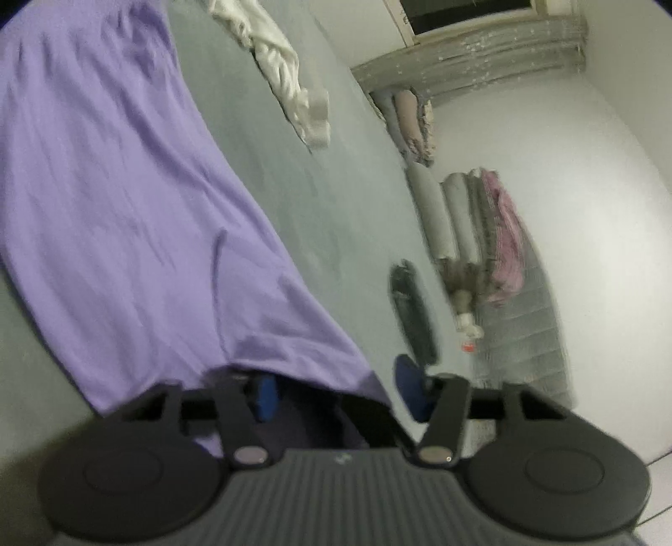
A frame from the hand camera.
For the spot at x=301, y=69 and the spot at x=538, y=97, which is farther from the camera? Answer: spot at x=538, y=97
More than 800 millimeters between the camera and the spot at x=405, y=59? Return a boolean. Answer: true
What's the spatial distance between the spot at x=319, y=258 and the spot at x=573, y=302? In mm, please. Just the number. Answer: 2169
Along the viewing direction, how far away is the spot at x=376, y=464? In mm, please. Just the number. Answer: 58
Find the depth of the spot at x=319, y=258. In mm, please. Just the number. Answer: 289
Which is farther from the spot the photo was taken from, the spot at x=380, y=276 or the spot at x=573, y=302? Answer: spot at x=573, y=302
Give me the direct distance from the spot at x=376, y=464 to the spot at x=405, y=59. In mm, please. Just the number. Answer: 2746
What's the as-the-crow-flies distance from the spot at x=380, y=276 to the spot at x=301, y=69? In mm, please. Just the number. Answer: 397
